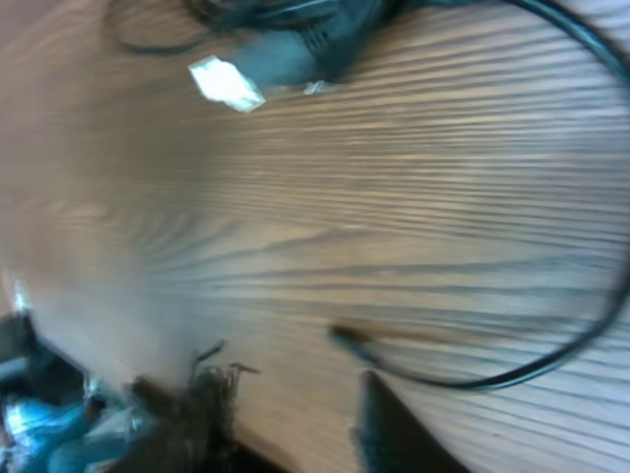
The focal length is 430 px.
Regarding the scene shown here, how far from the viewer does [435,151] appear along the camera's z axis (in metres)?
0.169

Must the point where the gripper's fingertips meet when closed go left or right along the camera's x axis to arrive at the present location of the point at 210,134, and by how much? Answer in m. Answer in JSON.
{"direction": "left", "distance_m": 0.059}

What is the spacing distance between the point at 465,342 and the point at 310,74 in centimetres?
13.5

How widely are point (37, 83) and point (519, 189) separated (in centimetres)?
43.5

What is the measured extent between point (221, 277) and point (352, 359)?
11.2 cm

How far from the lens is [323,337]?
0.248 metres

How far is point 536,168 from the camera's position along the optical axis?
0.487ft

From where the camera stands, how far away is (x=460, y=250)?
0.579 ft

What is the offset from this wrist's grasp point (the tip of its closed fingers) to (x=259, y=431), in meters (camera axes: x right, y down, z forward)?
(-0.040, 0.119, 0.240)

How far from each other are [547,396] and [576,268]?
57mm

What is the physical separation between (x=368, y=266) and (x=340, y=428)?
0.392 feet

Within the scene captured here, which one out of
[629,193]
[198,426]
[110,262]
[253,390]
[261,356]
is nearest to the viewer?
[198,426]

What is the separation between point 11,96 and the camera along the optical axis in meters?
0.452

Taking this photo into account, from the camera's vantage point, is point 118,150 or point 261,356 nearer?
point 261,356

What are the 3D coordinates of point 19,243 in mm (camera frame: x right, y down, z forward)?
(-453, 11, 631)

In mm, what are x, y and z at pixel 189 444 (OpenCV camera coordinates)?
(-19, 31, 63)

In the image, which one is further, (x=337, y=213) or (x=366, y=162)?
(x=337, y=213)

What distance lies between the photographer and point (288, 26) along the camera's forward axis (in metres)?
0.188

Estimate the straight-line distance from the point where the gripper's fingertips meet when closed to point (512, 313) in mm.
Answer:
112

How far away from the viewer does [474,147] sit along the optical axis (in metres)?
0.159

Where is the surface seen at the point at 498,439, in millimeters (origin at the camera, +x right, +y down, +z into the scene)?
(83, 92, 194)

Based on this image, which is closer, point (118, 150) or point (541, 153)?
point (541, 153)

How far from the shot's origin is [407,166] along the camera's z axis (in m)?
0.179

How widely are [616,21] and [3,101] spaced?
1.887 ft

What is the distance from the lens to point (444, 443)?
21.6 centimetres

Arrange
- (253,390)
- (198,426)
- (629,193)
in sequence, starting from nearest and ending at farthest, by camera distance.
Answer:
(198,426)
(629,193)
(253,390)

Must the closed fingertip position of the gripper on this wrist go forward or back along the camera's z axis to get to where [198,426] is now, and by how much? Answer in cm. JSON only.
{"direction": "back", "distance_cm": 2.7}
